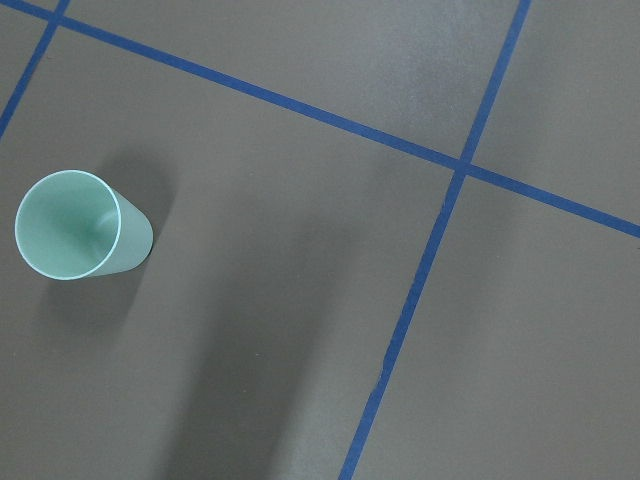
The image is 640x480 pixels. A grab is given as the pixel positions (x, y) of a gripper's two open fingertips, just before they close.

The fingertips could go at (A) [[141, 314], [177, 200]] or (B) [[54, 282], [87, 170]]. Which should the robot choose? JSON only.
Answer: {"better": "B", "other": "misses"}

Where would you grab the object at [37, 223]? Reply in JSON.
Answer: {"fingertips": [[69, 286], [106, 173]]}

